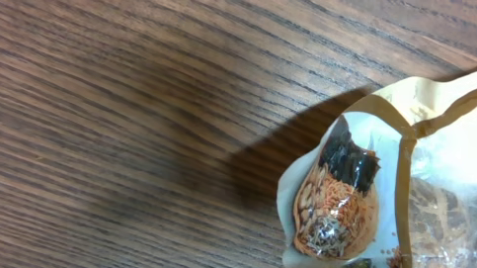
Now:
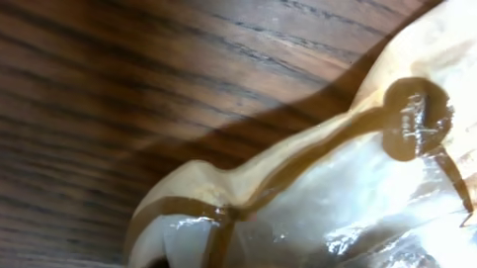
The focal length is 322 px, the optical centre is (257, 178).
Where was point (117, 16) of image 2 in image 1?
[326, 19]
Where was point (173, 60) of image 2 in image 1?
[356, 49]
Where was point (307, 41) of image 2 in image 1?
[450, 40]
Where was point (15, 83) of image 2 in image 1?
[257, 58]
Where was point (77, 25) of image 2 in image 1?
[302, 24]
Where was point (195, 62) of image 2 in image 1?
[370, 51]
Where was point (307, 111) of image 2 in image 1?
hidden
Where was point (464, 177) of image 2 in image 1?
out of view
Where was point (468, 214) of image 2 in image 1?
out of view
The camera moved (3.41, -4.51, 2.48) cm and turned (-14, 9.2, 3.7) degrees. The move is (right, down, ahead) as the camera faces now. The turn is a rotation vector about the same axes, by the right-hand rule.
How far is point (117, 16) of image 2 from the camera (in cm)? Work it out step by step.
In image 1: (326, 19)
Lens distortion: small
With the camera's turn undone = (326, 19) rotated by (14, -9.2, -3.7) degrees = (266, -93)
Shift in x = 266 - 117 = 149 px
Pixels from centre = 266 - 257 = 9 px
Depth = (focal length · move right - pixels from centre · move ahead) / shift = (322 · 3.41 - 9 · 2.48) / 149 = (1098.02 - 22.32) / 149 = 1075.7 / 149 = 7.2 cm
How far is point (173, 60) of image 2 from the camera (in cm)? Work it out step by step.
In image 1: (356, 49)
Lens distortion: small
With the camera's turn undone = (356, 49) rotated by (14, -9.2, -3.7) degrees = (299, -53)
Shift in x = 299 - 173 = 126 px
Pixels from centre = 299 - 257 = 42 px
Depth = (focal length · move right - pixels from centre · move ahead) / shift = (322 · 3.41 - 42 · 2.48) / 126 = (1098.02 - 104.16) / 126 = 993.86 / 126 = 7.9 cm
